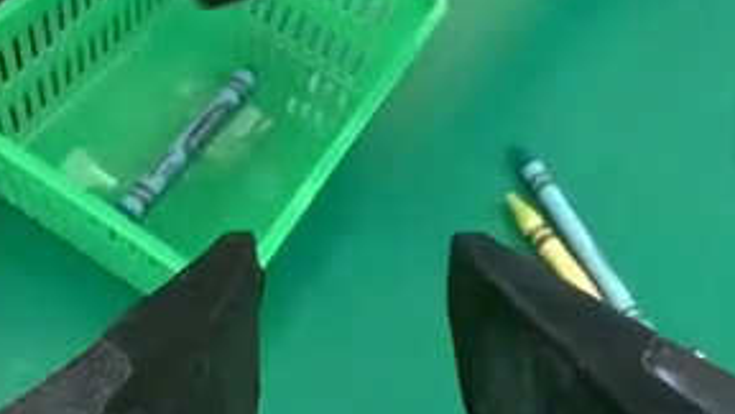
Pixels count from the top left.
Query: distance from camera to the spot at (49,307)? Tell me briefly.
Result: Roughly 25.6 cm.
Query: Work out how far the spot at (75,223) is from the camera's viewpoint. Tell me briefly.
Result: Maybe 24.4 cm.
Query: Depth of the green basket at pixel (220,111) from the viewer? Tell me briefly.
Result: Roughly 30.4 cm from the viewpoint.
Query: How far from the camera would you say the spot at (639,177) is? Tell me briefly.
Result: Roughly 36.4 cm.
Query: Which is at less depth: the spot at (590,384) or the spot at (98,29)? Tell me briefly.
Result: the spot at (590,384)
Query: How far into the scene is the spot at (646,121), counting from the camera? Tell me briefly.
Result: Somewhere near 38.5 cm.
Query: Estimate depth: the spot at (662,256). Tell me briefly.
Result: Roughly 34.4 cm.
